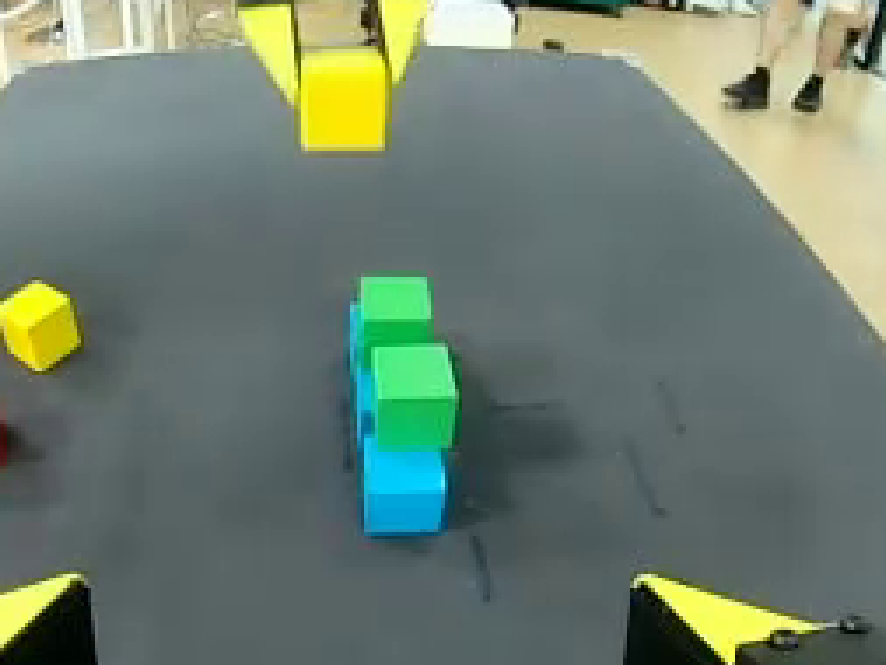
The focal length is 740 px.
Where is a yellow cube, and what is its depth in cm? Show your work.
Pixel: (344, 82)
Edge pixels: (299, 99), (386, 99)
Apparent size = 386 - 299 = 87 px
Real size ≈ 3.1 cm
Depth = focal length · real size / apparent size = 740 · 3.1 / 87 = 26.4 cm
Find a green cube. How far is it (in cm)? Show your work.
Pixel: (414, 386)
Edge pixels: (414, 344), (414, 449)
Apparent size = 449 - 344 = 105 px
Real size ≈ 4.1 cm
Depth = focal length · real size / apparent size = 740 · 4.1 / 105 = 28.9 cm
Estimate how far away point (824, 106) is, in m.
2.965
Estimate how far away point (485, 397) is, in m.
0.356
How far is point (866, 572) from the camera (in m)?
0.269
